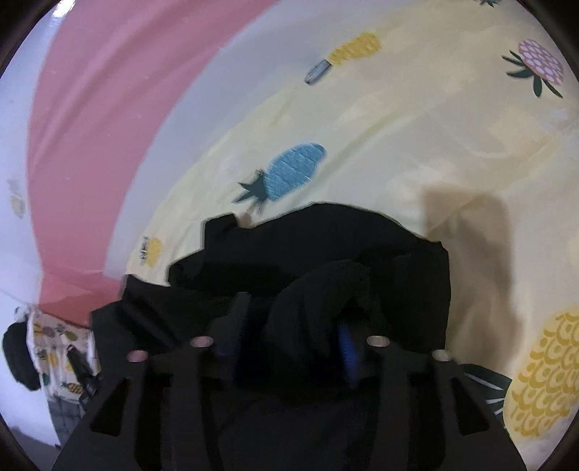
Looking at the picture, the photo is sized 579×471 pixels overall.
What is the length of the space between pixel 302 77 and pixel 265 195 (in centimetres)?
28.9

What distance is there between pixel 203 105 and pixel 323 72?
0.899 feet

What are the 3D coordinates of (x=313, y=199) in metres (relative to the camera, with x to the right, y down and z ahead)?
(0.032, -0.056, 0.281)

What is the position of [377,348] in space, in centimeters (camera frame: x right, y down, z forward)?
(3.1, 3.7, 6.8)

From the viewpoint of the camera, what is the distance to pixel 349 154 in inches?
10.39

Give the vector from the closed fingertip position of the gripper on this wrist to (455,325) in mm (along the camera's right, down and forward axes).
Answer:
(132, 29, 3)

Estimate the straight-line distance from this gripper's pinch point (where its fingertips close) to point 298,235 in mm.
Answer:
109

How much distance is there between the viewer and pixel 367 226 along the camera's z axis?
0.608ft

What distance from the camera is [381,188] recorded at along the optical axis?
0.221 metres

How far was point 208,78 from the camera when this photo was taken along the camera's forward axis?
35.8 cm

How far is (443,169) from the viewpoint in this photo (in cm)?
17.8

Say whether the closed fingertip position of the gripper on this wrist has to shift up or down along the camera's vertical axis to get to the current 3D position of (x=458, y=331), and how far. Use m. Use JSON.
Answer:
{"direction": "down", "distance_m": 0.033}

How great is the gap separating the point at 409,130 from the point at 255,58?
1.131 ft

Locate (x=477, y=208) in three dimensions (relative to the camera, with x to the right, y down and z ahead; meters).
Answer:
(0.171, -0.032, 0.145)

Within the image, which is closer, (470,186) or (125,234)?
(470,186)

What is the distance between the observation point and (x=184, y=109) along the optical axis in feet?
1.350

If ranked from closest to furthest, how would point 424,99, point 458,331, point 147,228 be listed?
point 458,331, point 424,99, point 147,228

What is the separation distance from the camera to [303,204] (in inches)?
11.40

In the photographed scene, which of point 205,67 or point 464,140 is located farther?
point 205,67

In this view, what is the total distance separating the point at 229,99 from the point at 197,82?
88 mm

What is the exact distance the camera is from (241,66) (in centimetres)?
34.8

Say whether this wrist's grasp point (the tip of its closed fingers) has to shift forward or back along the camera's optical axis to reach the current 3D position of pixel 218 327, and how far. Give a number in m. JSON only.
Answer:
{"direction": "back", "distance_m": 0.044}

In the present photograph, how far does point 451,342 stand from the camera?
12.9 centimetres

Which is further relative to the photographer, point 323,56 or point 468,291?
point 323,56

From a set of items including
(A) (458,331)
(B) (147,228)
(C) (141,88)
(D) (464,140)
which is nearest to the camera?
(A) (458,331)

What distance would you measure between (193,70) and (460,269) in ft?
1.812

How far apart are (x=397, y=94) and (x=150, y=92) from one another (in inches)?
19.77
